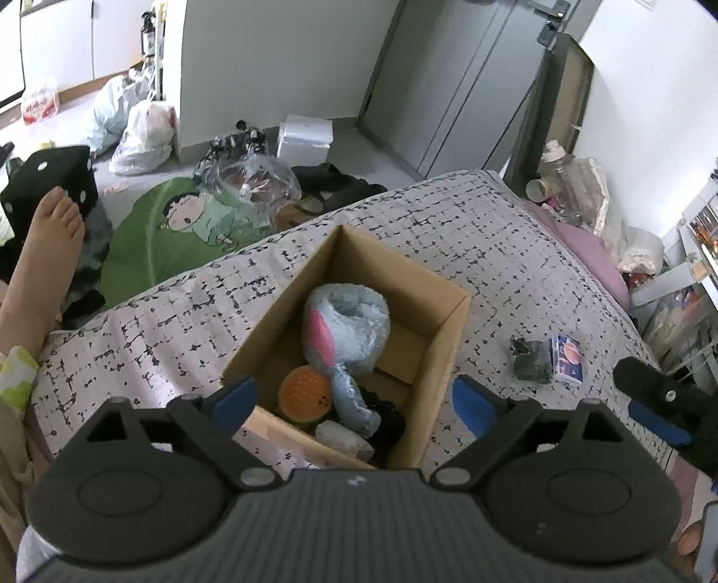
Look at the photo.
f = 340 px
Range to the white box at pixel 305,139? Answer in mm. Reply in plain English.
From the lens, the white box at pixel 305,139 is about 1118 mm away.
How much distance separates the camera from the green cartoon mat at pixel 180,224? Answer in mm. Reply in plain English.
The estimated depth of the green cartoon mat at pixel 180,224 from the camera is 906 mm.
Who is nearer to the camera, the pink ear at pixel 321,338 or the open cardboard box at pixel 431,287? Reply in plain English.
From the camera's viewpoint, the closer of the pink ear at pixel 321,338 and the open cardboard box at pixel 431,287 is the pink ear.
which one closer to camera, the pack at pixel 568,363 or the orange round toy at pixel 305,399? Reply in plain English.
Of the pack at pixel 568,363 and the orange round toy at pixel 305,399, nearest the camera position is the orange round toy.
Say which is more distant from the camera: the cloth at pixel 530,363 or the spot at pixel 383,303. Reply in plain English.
Between the cloth at pixel 530,363 and the spot at pixel 383,303, the more distant from the lens is the cloth at pixel 530,363.
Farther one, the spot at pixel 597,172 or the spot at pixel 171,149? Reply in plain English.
In this photo, of the spot at pixel 597,172 and the spot at pixel 171,149, the more distant one is the spot at pixel 171,149.
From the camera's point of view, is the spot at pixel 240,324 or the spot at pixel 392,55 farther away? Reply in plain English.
As for the spot at pixel 392,55 and the spot at pixel 240,324, the farther away is the spot at pixel 392,55.
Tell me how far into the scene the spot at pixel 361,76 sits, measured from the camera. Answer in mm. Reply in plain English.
From the lens, the spot at pixel 361,76 is about 1272 mm away.
